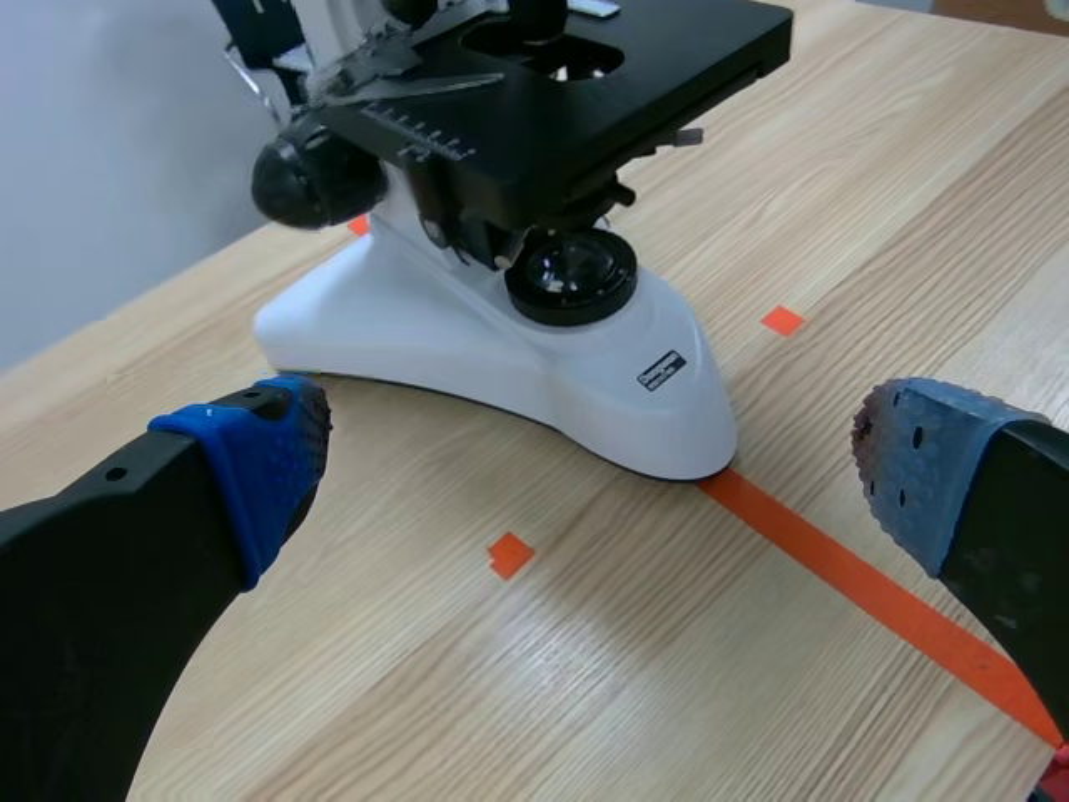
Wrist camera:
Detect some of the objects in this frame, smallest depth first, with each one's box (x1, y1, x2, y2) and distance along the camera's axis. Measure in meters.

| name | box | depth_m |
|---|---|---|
| white and black microscope | [252, 0, 792, 480] | 0.208 |
| orange tape | [700, 470, 1062, 747] | 0.257 |
| orange tape | [488, 533, 534, 580] | 0.319 |
| orange tape | [762, 306, 805, 338] | 0.389 |

